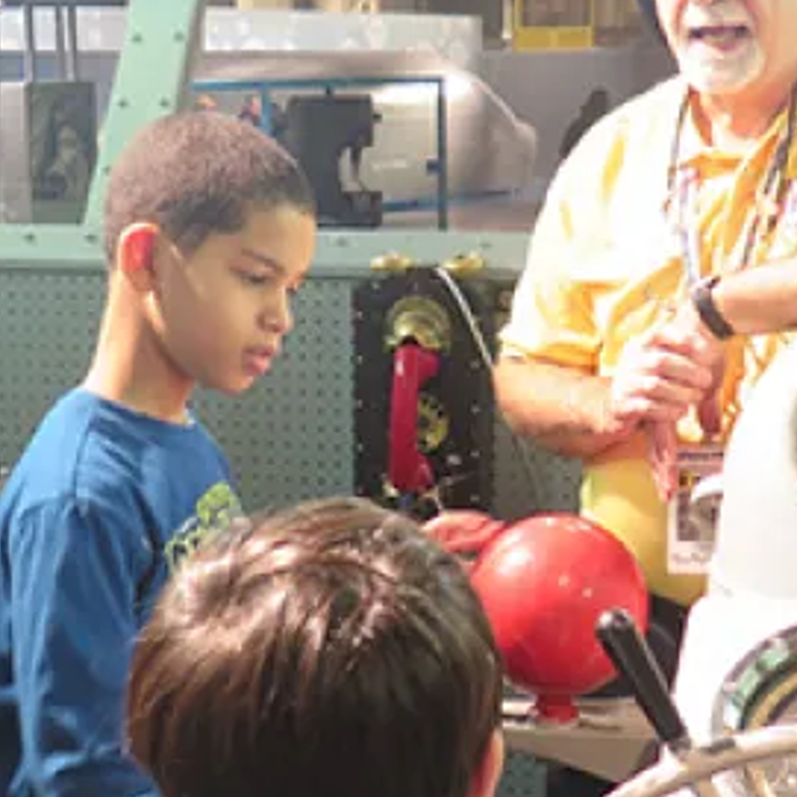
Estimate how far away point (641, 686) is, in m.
1.206
